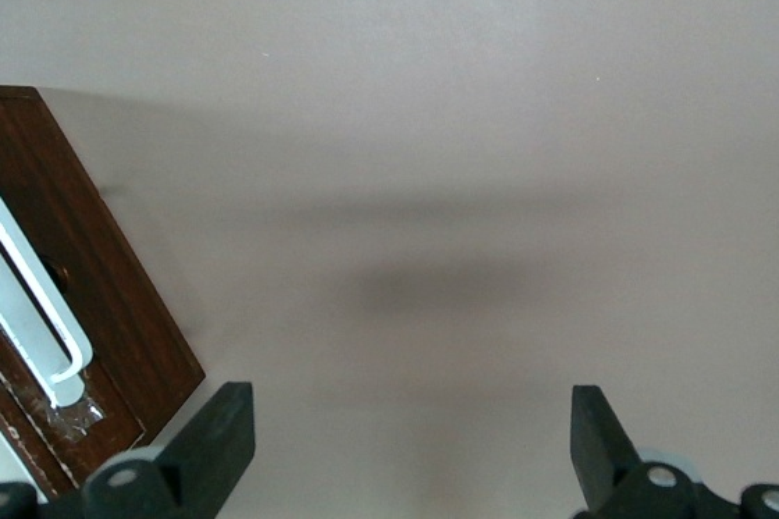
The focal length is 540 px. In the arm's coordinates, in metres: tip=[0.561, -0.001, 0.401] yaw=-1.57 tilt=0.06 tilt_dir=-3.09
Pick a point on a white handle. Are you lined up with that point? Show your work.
White handle: at (22, 274)
Where the gripper would land: (433, 156)
Gap right in the picture: about -0.330 m
Gap up in the picture: about -0.068 m
Picture right, in the arm's axes = (cos(yaw), sin(yaw)) = (cos(-1.57), sin(-1.57)) = (0.001, -1.000)
Picture up, in the arm's axes = (-sin(yaw), cos(yaw)) = (1.000, 0.001)
Move = gap right * picture right + gap up * picture up = -0.330 * (0.001, -1.000) + (-0.068) * (1.000, 0.001) = (-0.068, 0.330) m
Goal = tip + move = (0.561, -0.001) + (-0.068, 0.330) = (0.493, 0.329) m
Length of the move = sqrt((-0.068)^2 + 0.330^2) = 0.337 m
Lined up (within 0.02 m)? 0.337 >= 0.02, so no
